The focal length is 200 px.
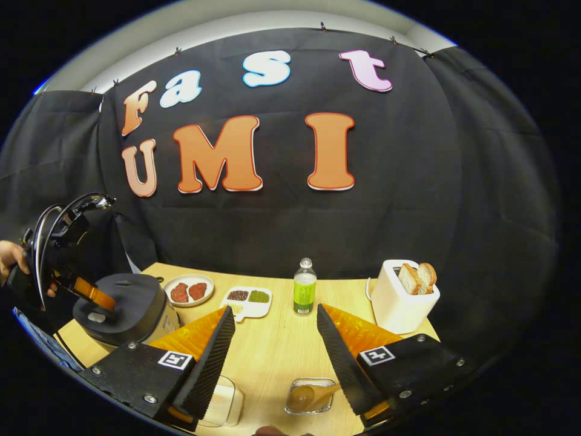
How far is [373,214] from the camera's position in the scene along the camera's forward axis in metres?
0.668

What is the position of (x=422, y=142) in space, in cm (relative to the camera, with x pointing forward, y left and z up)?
(57.2, -52.8, 33.6)

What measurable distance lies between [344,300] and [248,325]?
321 mm

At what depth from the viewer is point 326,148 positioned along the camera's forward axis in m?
0.619

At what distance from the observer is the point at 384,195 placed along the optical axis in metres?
0.645

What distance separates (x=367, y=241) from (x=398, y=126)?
0.522 meters

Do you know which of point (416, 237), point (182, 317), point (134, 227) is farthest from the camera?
point (134, 227)

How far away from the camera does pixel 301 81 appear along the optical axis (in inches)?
21.80

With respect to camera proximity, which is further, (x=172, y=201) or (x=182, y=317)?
(x=172, y=201)

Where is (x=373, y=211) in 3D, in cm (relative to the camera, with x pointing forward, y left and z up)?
(66.5, -30.6, 3.0)

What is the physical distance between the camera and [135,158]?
0.700 meters

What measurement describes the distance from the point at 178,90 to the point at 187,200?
1.947 ft

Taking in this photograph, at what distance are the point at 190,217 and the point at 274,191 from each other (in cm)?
39.4

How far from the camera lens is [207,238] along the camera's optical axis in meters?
0.774

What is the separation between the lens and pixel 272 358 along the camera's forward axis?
1.129 feet

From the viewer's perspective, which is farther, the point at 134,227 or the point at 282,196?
the point at 134,227

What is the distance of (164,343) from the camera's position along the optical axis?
7.2 cm

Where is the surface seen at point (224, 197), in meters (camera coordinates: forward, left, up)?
(0.710, 0.251, 0.090)

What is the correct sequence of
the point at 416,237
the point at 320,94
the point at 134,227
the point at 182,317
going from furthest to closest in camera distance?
1. the point at 134,227
2. the point at 416,237
3. the point at 320,94
4. the point at 182,317

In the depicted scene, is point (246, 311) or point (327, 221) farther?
point (327, 221)

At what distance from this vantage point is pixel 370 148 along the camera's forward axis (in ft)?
1.995

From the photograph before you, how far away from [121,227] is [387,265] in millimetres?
1403

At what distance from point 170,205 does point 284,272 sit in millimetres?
611
